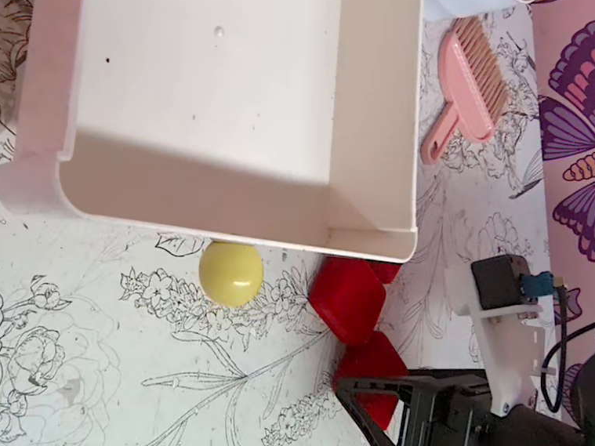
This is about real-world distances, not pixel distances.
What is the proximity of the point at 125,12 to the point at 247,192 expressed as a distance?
0.10 m

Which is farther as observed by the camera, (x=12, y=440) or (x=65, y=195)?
(x=12, y=440)

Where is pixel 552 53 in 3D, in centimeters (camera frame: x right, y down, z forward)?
(34.6, -22.7, 80.6)

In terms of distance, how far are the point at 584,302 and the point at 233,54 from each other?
696 mm

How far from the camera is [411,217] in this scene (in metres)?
0.28

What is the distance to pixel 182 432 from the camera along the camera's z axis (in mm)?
328

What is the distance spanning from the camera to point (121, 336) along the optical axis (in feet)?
0.98

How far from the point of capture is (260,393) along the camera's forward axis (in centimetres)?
37.7

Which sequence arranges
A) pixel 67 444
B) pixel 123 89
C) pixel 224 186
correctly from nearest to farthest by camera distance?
pixel 123 89 → pixel 224 186 → pixel 67 444

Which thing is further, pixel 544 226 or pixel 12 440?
pixel 544 226

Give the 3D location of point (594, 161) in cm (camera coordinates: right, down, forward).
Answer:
(38.0, -8.0, 78.0)

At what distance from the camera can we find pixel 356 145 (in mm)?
299

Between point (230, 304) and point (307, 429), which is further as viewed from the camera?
point (307, 429)

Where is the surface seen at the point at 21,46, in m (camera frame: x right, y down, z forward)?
(-0.149, -0.089, 0.257)

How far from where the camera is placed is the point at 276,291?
0.39 meters

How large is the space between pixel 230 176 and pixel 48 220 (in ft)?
0.34

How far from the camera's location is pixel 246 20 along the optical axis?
257mm

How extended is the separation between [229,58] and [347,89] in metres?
0.08

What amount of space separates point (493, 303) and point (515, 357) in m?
0.03

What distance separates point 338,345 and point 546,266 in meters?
0.41

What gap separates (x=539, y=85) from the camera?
816 mm

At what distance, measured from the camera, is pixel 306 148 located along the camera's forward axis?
0.970 feet

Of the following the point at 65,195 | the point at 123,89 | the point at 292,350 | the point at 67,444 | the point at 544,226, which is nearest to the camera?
the point at 65,195
